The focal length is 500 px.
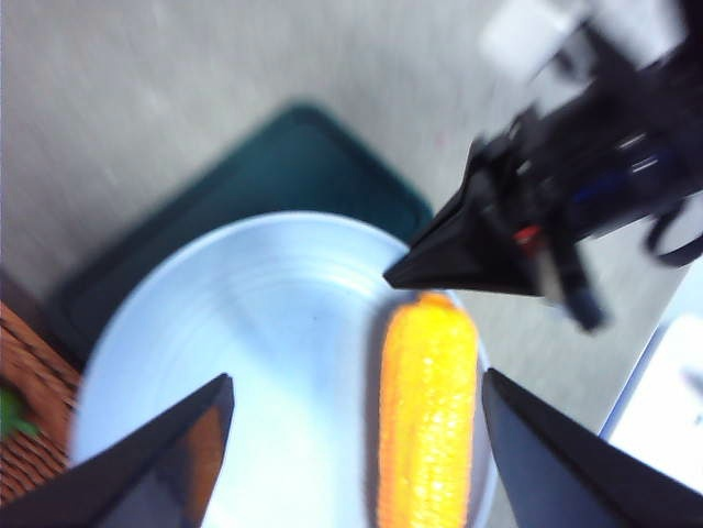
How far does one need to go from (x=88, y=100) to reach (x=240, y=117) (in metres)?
0.120

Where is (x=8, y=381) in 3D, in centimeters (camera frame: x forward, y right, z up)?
(29.5, -20.8, -6.9)

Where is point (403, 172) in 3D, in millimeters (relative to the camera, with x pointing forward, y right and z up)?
(451, 40, 84)

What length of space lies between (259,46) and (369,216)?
195 mm

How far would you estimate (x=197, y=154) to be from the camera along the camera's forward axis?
411 mm

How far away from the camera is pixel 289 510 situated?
0.243m

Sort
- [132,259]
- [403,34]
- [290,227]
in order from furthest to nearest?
[403,34] → [132,259] → [290,227]

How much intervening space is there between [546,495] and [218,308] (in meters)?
0.213

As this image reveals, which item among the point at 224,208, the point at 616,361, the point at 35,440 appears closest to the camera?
the point at 35,440

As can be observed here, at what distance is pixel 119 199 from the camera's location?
0.383 m

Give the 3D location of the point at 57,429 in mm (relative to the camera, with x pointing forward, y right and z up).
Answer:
(294, -177, -97)

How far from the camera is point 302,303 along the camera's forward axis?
283mm

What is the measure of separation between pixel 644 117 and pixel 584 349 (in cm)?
27.9

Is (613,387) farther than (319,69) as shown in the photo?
No

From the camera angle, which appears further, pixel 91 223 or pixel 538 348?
pixel 538 348

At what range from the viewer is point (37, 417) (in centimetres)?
29.8

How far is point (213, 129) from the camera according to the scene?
0.424 m

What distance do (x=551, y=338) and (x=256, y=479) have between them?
0.913 ft

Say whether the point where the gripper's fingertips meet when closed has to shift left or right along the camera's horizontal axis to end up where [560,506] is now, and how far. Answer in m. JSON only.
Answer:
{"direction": "right", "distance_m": 0.033}

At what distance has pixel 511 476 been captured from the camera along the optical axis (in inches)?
4.14

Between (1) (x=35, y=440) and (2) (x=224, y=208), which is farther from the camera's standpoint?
(2) (x=224, y=208)

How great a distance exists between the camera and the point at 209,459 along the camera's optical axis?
0.107 m

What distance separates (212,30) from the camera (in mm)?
460

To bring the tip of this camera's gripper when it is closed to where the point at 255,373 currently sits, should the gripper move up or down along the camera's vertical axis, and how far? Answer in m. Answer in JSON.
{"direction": "down", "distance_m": 0.028}

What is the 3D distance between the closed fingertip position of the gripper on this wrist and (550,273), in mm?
133

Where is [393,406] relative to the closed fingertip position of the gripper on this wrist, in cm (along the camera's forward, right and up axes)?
(12.0, 1.6, -3.9)

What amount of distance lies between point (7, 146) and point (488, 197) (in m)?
0.364
